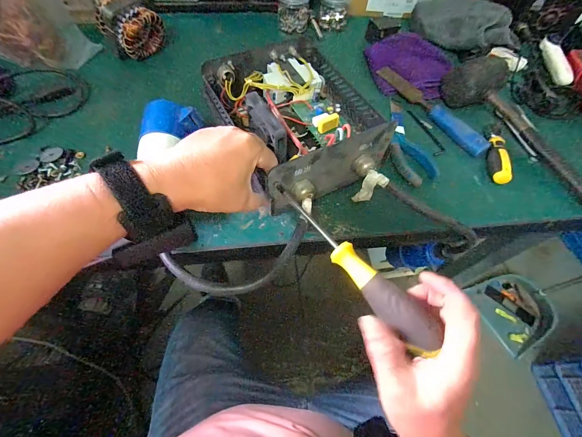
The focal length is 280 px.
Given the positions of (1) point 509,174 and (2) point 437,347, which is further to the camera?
(1) point 509,174

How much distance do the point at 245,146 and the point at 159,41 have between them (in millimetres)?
433

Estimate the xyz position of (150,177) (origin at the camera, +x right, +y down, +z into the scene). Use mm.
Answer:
(-103, -30, 208)

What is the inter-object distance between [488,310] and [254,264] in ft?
3.85

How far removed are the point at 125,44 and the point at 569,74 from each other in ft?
2.61

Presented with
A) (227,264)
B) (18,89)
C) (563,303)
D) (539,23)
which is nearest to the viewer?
(227,264)

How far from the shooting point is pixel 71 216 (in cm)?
18.8

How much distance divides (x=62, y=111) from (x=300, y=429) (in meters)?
0.55

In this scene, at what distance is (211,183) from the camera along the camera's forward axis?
0.23 m

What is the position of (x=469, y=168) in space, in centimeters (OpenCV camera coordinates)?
(27.4, -7.7, 43.4)

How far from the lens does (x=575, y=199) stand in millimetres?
405

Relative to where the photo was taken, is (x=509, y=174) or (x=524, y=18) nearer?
(x=509, y=174)

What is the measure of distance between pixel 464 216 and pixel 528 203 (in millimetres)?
104

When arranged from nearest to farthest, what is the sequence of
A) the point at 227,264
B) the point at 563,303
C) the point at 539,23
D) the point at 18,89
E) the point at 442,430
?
1. the point at 442,430
2. the point at 227,264
3. the point at 18,89
4. the point at 539,23
5. the point at 563,303

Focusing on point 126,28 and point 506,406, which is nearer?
point 126,28

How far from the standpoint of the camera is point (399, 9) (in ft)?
2.07

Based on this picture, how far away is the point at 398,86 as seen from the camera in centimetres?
51.0

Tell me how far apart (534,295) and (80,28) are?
1620 millimetres

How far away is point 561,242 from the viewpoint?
4.239 feet

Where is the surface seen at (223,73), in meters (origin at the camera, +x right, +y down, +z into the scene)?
(-0.090, -0.196, 0.382)

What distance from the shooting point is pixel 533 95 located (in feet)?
1.69

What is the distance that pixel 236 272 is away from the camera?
377mm

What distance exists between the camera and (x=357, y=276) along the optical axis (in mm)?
249
